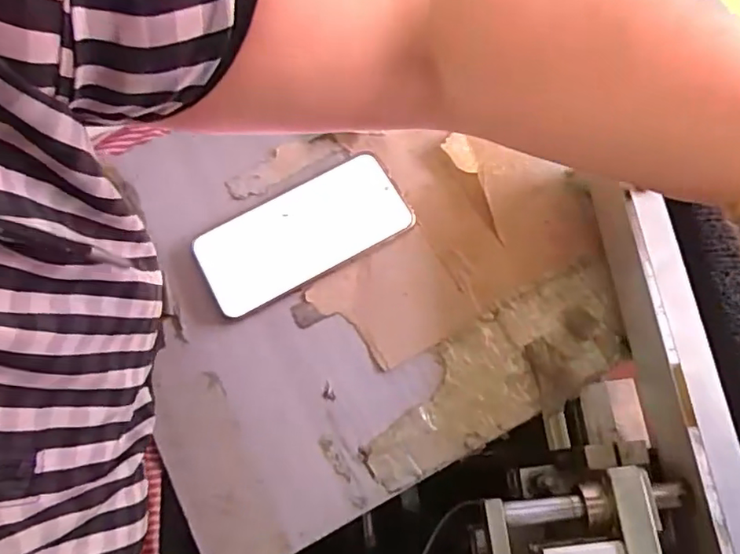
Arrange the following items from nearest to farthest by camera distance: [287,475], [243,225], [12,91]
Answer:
1. [12,91]
2. [287,475]
3. [243,225]

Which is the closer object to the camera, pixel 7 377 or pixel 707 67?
pixel 707 67

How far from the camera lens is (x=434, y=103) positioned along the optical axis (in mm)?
229

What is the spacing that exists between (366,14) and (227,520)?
1.029 ft

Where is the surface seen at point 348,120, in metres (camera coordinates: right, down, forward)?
(-0.009, -0.065, 0.238)

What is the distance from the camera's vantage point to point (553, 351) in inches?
15.61

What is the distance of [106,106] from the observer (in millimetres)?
200

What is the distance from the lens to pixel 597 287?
1.361ft

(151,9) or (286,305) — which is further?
(286,305)

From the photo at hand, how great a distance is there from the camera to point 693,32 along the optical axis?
18.2 centimetres

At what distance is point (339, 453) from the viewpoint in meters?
0.382

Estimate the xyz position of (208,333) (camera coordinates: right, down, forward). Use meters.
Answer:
(-0.116, 0.041, 0.410)

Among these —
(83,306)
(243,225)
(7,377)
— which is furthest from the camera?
(243,225)

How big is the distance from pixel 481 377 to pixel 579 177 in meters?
0.173

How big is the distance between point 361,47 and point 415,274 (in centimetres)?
23.0

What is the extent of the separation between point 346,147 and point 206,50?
0.274 metres

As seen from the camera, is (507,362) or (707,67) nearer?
(707,67)

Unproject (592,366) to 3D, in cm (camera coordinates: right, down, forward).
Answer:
(15.3, 6.2, 39.3)

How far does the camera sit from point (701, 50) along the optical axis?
0.182 m

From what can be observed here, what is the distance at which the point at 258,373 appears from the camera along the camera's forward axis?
0.401m

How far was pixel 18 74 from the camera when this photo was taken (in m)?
0.168

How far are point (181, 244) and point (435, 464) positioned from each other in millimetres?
243

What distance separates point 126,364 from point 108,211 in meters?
0.079
